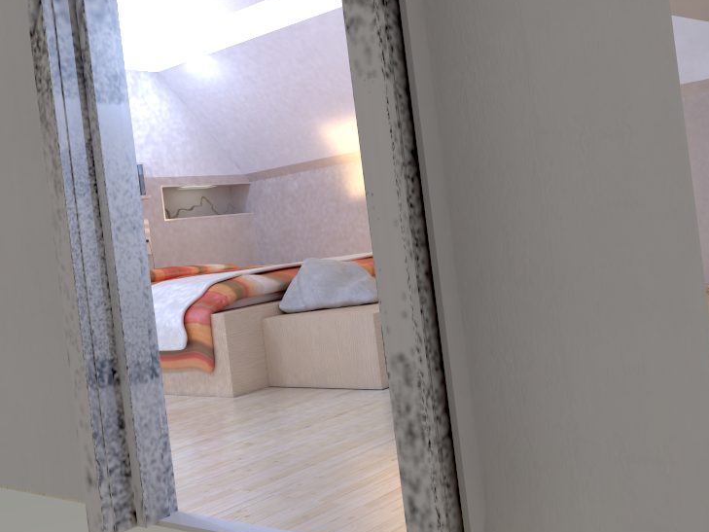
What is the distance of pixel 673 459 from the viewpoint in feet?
4.29

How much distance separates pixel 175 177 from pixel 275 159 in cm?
88

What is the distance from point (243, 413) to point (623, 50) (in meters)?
2.35

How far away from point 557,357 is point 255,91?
587 cm

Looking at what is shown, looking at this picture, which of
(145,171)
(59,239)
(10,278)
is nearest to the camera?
(59,239)

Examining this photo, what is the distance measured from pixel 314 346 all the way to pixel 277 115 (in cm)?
380

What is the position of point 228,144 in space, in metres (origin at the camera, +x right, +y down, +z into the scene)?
(-1.13, -1.09, 7.66)

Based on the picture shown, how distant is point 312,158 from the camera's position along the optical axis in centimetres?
733

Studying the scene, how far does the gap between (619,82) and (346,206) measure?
19.6 ft

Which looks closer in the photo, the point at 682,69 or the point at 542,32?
the point at 542,32

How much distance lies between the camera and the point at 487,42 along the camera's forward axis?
143 centimetres

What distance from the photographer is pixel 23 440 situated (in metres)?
2.57

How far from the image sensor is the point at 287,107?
6.95 m

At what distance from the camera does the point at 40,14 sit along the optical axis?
198cm

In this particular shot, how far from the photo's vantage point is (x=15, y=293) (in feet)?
8.27

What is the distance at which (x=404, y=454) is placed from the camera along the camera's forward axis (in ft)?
4.66

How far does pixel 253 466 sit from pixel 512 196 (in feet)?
4.49

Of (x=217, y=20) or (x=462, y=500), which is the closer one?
(x=462, y=500)

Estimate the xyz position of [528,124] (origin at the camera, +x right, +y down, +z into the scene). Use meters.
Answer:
(0.28, -0.23, 1.40)

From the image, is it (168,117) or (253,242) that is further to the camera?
(253,242)

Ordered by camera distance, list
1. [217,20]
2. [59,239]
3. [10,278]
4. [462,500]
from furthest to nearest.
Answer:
[217,20] → [10,278] → [59,239] → [462,500]

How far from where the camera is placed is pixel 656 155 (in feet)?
4.17

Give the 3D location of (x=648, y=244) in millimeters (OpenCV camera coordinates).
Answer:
(442, -32, 1296)
